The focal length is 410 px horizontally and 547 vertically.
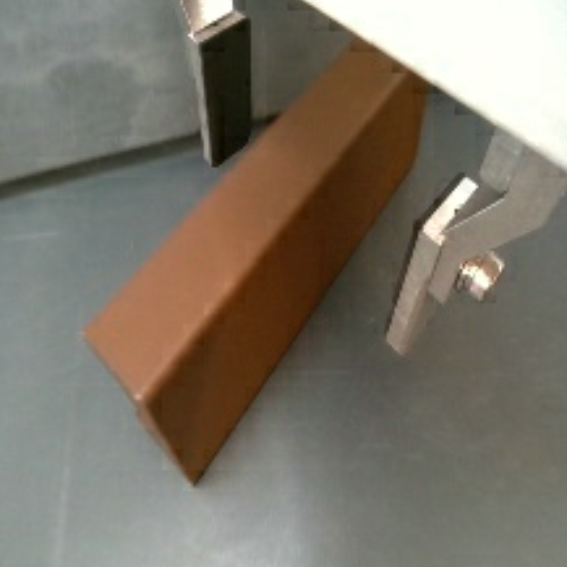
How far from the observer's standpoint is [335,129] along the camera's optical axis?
14.2 cm

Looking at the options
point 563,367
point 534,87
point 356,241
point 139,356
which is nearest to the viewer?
point 534,87

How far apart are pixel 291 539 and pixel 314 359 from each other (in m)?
0.05

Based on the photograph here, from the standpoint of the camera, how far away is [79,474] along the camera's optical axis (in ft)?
0.46

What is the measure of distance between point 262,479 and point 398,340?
0.184 ft

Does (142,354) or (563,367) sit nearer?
(142,354)

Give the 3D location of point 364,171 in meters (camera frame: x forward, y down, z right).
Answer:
(0.155, -0.031, 0.030)

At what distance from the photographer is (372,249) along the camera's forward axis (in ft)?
0.58

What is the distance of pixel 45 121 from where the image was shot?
21.0 cm

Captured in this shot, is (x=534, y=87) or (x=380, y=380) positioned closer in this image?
(x=534, y=87)

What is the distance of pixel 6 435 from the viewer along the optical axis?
5.93 inches

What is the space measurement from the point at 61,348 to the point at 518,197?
0.17 m

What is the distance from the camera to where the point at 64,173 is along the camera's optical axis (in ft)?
0.71

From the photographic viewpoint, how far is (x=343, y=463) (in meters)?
0.13

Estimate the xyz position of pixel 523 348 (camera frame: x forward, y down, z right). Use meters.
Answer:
(0.148, 0.018, 0.087)

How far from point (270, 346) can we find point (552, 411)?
96 mm

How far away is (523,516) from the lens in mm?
121

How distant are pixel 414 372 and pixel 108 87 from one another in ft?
0.59

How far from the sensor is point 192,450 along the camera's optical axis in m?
0.12

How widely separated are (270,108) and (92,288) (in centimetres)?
11.1

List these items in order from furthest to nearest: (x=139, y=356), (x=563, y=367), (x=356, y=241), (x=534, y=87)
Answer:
(x=356, y=241), (x=563, y=367), (x=139, y=356), (x=534, y=87)

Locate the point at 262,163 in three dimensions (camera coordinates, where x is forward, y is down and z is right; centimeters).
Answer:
(13.6, -3.0, -0.7)

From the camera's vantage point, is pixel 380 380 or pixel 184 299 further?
pixel 380 380
